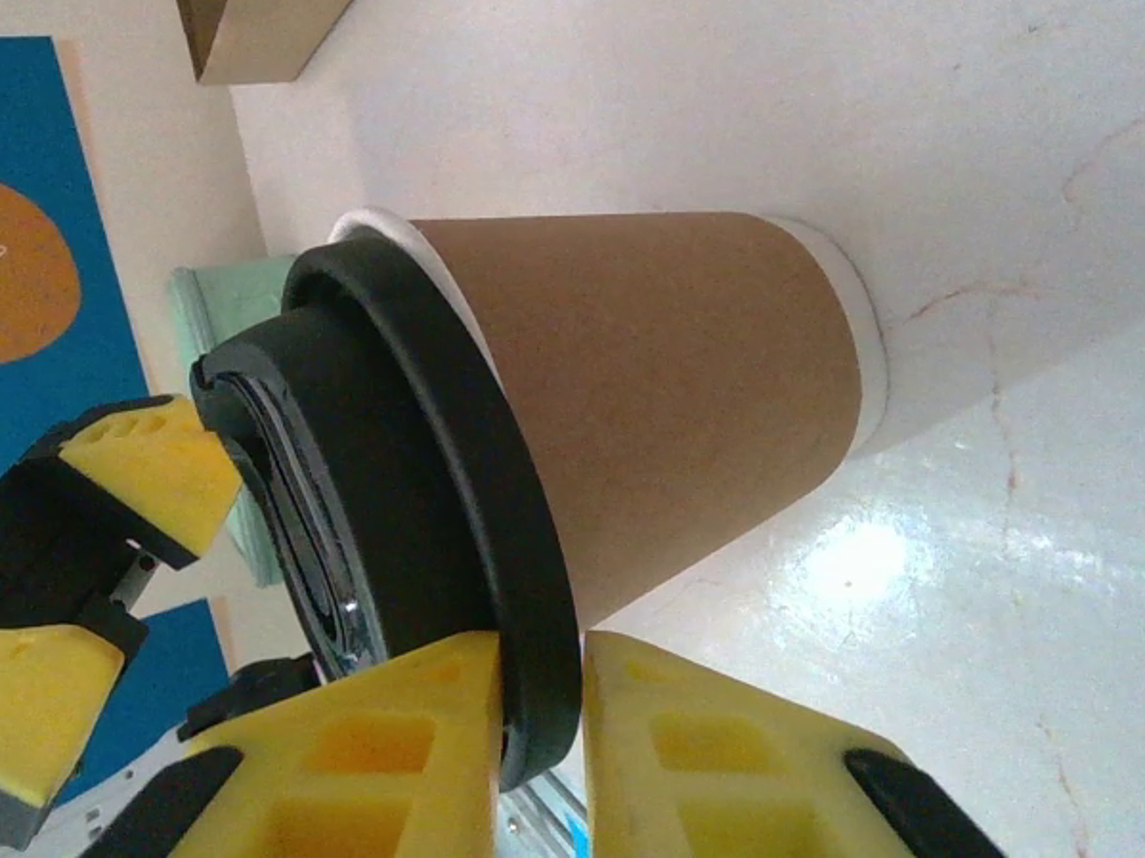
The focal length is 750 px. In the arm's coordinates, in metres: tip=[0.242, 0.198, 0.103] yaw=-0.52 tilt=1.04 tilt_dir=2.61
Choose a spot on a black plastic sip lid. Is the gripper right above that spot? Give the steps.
Black plastic sip lid: at (358, 409)
Where the gripper would land: (542, 667)
Offset right in the picture ≈ -0.022 m
Offset up in the picture ≈ 0.030 m
Picture right, in the arm's axes = (cos(yaw), sin(yaw)) = (cos(-0.52), sin(-0.52)) = (0.868, -0.497)
Picture up, in the arm's axes = (-sin(yaw), cos(yaw)) = (0.497, 0.868)
Move = offset right · picture right + offset up · picture up = -0.022 · (0.868, -0.497) + 0.030 · (0.497, 0.868) = (-0.004, 0.037) m
New position = tip + move = (0.242, 0.198) + (-0.004, 0.037) = (0.238, 0.235) m
Distance to move = √((-0.004)² + 0.037²) = 0.037 m
Lined up (within 0.02 m)? 0.037 ≥ 0.02, so no
